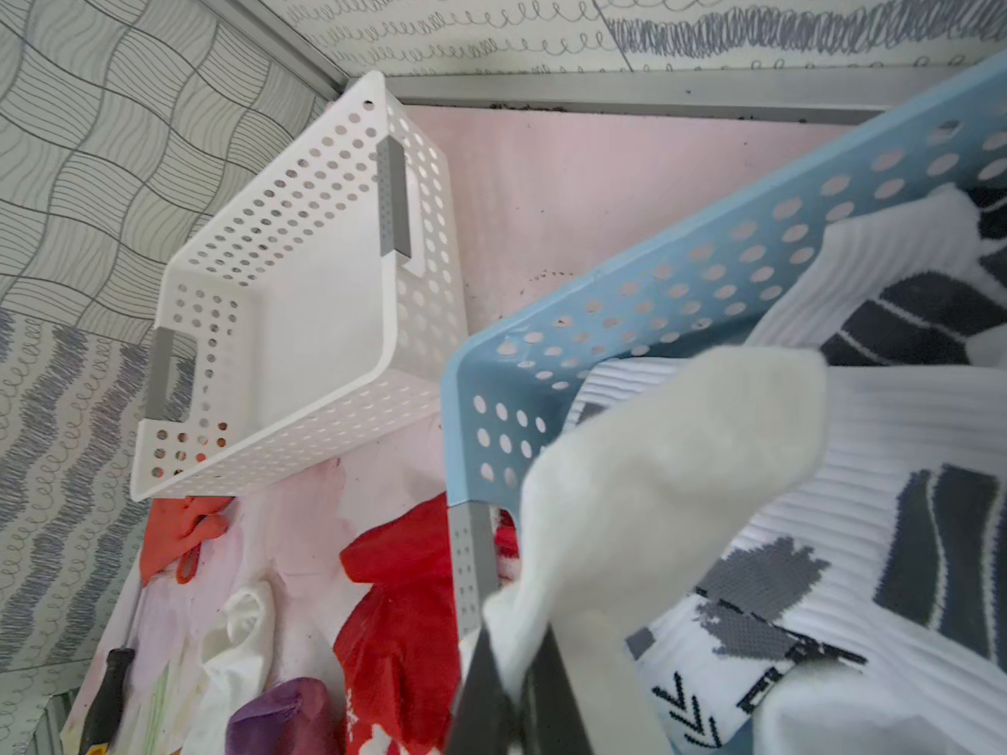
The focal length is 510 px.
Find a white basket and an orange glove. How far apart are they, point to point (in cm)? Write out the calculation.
White basket: pixel (323, 316), depth ≈ 44.3 cm
Orange glove: pixel (186, 523), depth ≈ 46.1 cm
Difference in the image plane ≈ 21.6 cm
Depth difference = 46.1 - 44.3 = 1.8 cm
Total distance = √(difference in the image plane² + depth difference²) = √(21.6² + 1.8²) = 21.7 cm
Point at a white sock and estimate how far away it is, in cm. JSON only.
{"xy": [236, 649], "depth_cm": 35.6}
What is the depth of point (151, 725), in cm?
44.5
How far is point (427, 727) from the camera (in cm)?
23.1
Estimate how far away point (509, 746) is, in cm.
7.0
